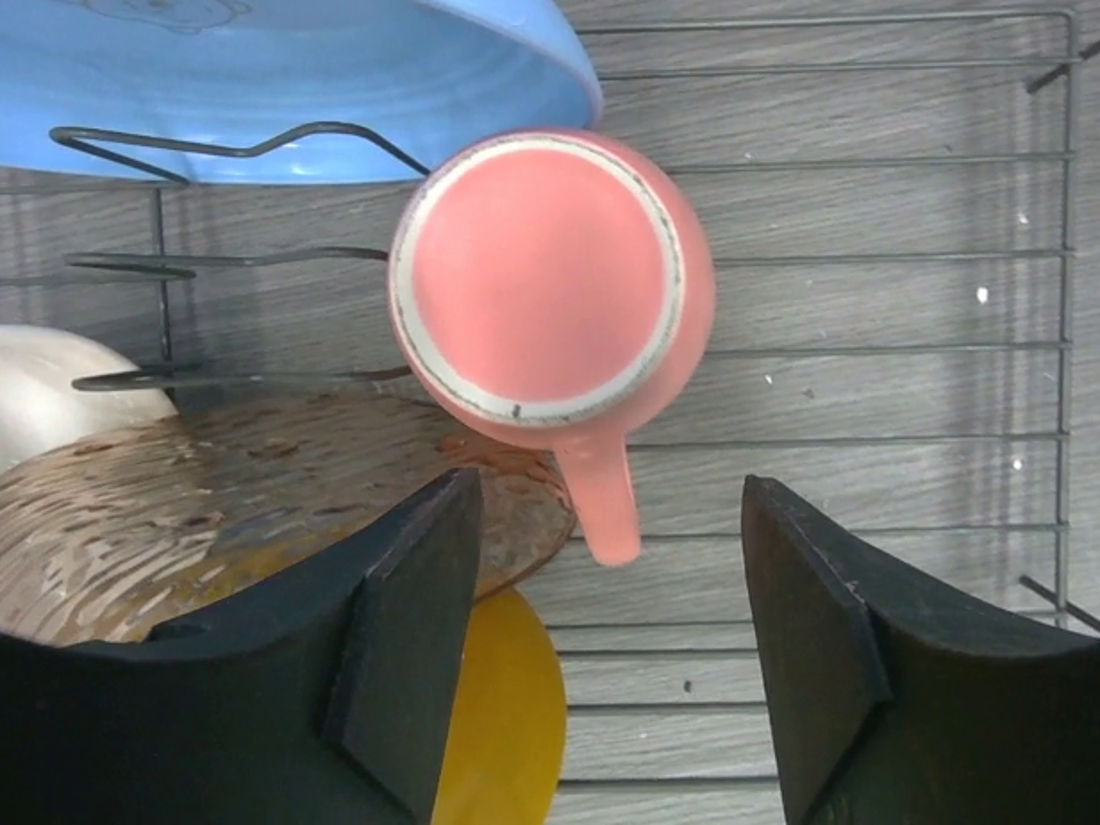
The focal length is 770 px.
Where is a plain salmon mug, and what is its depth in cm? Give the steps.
Location: (550, 254)
Endpoints: (472, 427), (692, 207)
Apparent size = √((692 − 472)² + (427 − 207)²) = 311 px
Actual size ≈ 6.3 cm
Depth = focal length × actual size ÷ apparent size = 770 × 6.3 ÷ 311 = 15.6 cm
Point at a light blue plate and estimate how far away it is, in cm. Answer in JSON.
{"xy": [213, 56], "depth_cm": 19.9}
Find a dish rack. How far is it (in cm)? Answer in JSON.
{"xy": [945, 477], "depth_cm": 27.7}
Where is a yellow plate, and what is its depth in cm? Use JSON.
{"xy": [502, 754], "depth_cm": 19.4}
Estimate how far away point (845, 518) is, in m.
0.280
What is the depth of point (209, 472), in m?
0.183
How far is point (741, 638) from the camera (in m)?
0.285
